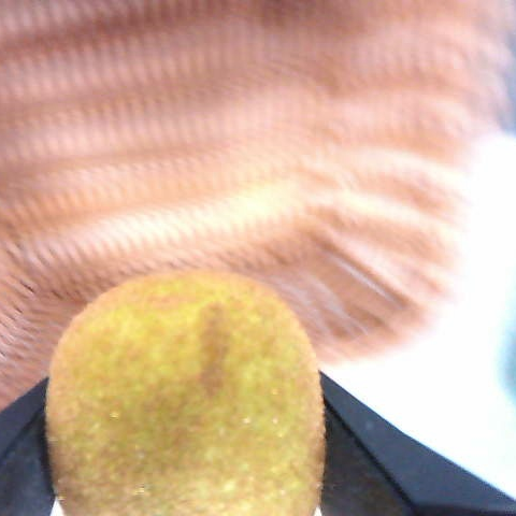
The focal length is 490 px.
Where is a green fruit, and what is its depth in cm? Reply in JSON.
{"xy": [184, 395], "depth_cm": 7.9}
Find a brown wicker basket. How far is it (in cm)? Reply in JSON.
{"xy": [41, 153], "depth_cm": 19.4}
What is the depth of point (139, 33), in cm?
18.0
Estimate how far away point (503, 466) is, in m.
0.286
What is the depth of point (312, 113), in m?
0.186
